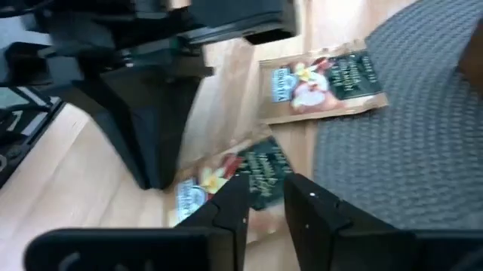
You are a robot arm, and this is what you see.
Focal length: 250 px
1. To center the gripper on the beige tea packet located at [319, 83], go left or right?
right
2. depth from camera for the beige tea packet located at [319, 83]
6.5 inches
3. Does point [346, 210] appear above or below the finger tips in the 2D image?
below
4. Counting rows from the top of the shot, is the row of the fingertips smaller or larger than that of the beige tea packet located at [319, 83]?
larger
